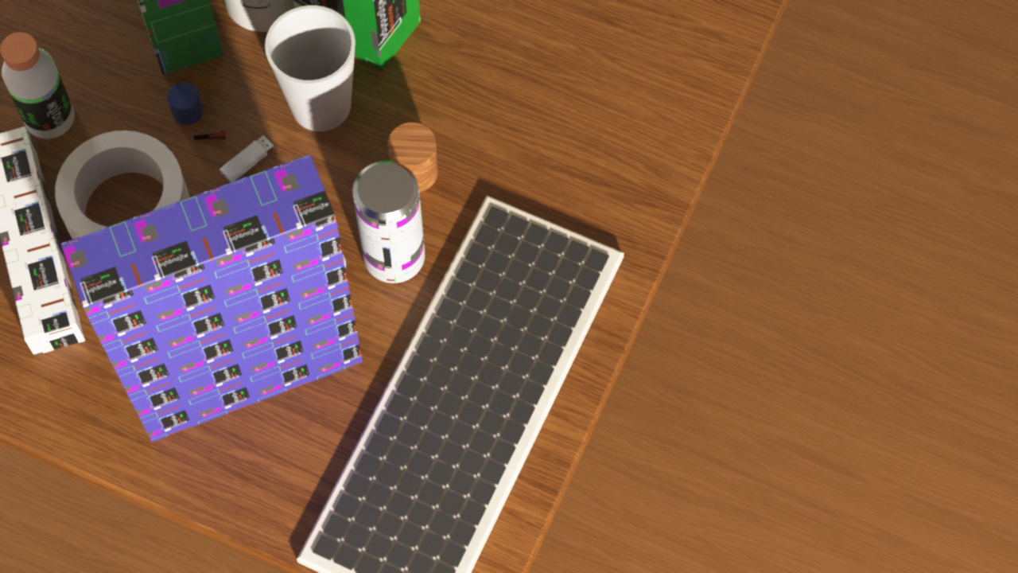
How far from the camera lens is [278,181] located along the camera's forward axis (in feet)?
4.557

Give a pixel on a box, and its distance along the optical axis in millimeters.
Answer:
(220, 297), 1423 millimeters

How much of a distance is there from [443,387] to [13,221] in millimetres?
393

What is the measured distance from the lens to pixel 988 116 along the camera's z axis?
8.910 feet

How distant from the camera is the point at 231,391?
1.588 metres

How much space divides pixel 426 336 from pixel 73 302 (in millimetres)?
301

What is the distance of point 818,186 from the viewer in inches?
105.21

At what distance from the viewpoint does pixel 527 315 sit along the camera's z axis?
1.643m

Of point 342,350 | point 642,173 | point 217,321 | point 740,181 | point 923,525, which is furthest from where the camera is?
point 740,181

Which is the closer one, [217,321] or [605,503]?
[217,321]

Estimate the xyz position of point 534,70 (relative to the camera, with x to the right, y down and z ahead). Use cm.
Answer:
(2.3, -19.5, 175.6)

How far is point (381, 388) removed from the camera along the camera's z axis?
1.635 metres

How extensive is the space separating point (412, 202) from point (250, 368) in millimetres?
185

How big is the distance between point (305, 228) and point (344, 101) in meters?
0.341

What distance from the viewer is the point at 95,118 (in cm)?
173.6

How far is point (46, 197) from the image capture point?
1.686 metres

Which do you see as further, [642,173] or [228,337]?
[642,173]

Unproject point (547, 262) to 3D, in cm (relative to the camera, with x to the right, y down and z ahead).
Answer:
(3.3, -2.1, 166.3)

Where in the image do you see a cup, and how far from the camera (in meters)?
[313, 56], 1.717 meters
